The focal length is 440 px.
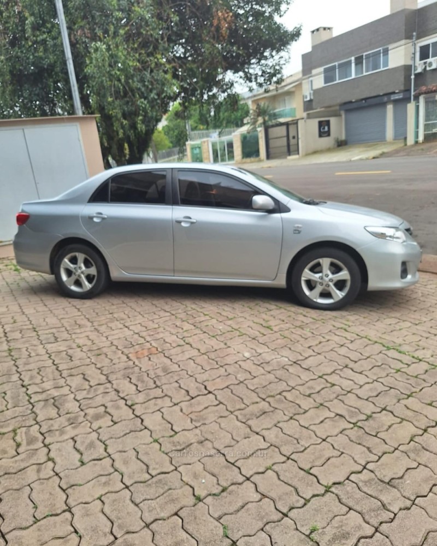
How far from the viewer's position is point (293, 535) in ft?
6.61

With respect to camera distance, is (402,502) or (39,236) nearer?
(402,502)

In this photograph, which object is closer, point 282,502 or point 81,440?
point 282,502

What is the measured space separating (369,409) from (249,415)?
0.79m

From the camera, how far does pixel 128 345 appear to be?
3949 millimetres

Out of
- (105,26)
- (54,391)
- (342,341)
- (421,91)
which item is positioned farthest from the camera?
(421,91)

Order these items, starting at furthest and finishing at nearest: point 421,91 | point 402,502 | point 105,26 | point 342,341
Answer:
1. point 421,91
2. point 105,26
3. point 342,341
4. point 402,502

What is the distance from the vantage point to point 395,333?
408cm

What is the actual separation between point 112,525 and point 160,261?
322 centimetres

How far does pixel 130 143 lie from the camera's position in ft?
36.9

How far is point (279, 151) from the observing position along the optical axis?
135ft

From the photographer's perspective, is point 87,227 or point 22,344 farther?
point 87,227

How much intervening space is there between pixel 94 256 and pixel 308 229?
246 centimetres

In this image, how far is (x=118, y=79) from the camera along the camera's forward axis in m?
9.06

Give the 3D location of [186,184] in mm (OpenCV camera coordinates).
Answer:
(-358, -989, 4984)

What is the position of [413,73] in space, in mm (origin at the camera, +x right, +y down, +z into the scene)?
(13340, -13639, 30453)

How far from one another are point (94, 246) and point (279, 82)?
10.6m

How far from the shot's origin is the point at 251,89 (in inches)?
523

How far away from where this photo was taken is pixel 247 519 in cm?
211

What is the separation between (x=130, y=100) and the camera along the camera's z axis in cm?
960

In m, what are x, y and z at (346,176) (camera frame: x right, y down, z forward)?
(4.91, -3.71, 17.11)

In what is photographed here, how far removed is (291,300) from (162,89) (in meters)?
6.72

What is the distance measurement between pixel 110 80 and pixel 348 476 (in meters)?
8.61
